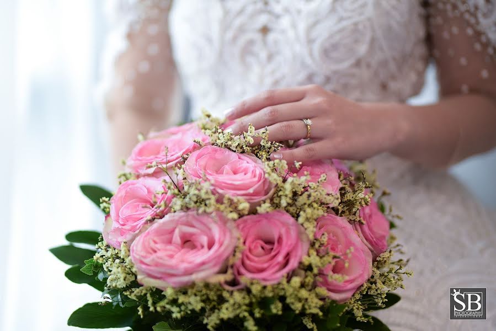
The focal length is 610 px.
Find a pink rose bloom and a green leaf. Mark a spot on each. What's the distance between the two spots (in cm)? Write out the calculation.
Pink rose bloom: pixel (184, 249), depth ≈ 46.2 cm
Green leaf: pixel (72, 254), depth ≈ 55.9 cm
Difference across the image ≈ 11.4 cm
Depth difference = 55.9 − 46.2 = 9.7 cm
Straight-line distance = √(difference across the image² + depth difference²) = √(11.4² + 9.7²) = 15.0 cm
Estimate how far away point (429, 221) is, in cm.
73.7
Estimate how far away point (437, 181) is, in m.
0.803
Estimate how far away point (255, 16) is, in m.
0.737
